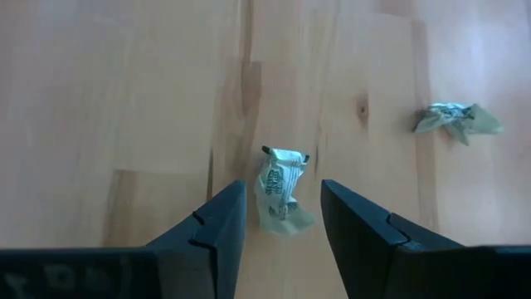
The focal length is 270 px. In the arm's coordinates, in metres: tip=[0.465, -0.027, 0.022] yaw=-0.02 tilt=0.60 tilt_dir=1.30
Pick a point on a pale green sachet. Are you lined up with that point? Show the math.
Pale green sachet: at (465, 120)
Spot straight below the gripper: (282, 196)
Gap right in the picture ≈ 0.113 m
Gap up in the picture ≈ 0.045 m
Picture right, in the arm's axes = (cos(yaw), sin(yaw)) = (cos(-0.02), sin(-0.02)) = (1.000, -0.020)
Picture up, in the arm's axes = (-sin(yaw), cos(yaw)) = (0.020, 1.000)
Move = gap right × picture right + gap up × picture up = 0.113 × (1.000, -0.020) + 0.045 × (0.020, 1.000) = (0.114, 0.043) m
Goal = tip + move = (0.465, -0.027) + (0.114, 0.043) = (0.579, 0.016) m
Distance to move = √(0.114² + 0.043²) = 0.122 m
Lined up (within 0.02 m)? 0.122 ≥ 0.02, so no
